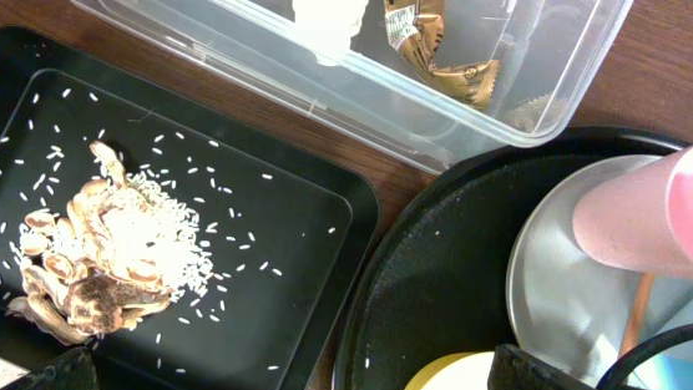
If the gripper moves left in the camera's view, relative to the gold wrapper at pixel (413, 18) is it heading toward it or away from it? Away from it
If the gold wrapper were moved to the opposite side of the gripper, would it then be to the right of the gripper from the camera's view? No
